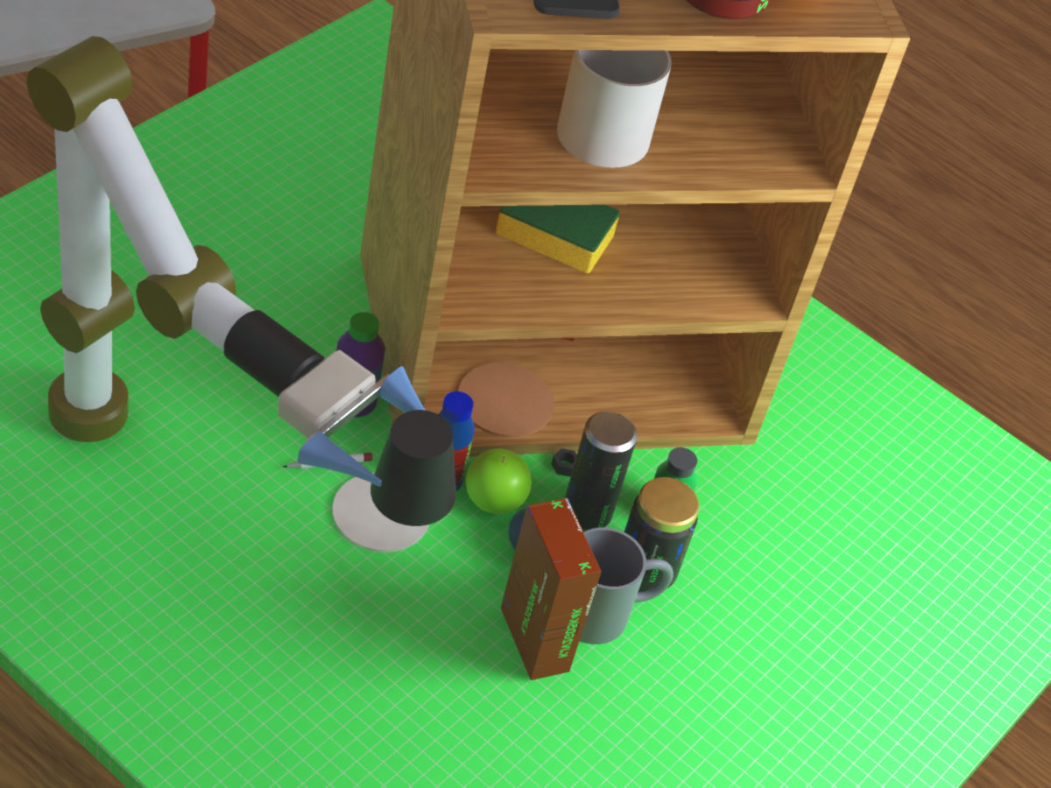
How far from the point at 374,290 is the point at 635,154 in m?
0.43

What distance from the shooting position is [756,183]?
182.3cm

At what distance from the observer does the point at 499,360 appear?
6.940 feet

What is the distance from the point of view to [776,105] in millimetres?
1907

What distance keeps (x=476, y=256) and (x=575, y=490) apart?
256mm

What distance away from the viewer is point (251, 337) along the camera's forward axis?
1.70 meters

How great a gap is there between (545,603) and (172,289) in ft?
1.45

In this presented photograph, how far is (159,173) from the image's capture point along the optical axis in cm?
224.9

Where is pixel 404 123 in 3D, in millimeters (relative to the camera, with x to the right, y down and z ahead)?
(-120, -269, 1926)

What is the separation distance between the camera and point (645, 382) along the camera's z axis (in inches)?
83.81

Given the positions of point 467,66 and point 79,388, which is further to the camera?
point 79,388

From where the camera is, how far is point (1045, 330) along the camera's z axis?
11.321 ft

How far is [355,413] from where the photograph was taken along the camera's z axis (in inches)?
66.60

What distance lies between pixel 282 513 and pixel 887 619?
2.051ft

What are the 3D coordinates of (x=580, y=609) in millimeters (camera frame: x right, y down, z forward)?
(51, 200, 1793)

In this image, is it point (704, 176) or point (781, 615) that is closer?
point (704, 176)

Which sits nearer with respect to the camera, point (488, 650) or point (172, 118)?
point (488, 650)
